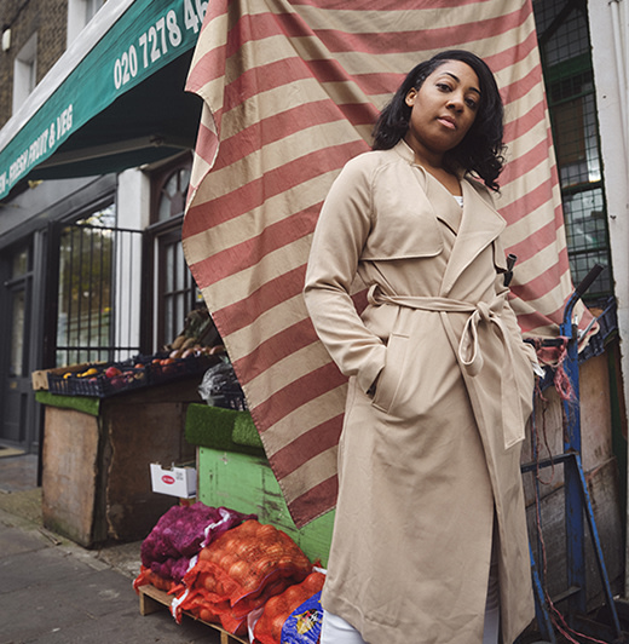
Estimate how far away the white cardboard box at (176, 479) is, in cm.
341.2
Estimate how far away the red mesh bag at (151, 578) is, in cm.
306.6
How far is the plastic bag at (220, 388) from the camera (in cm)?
352.7
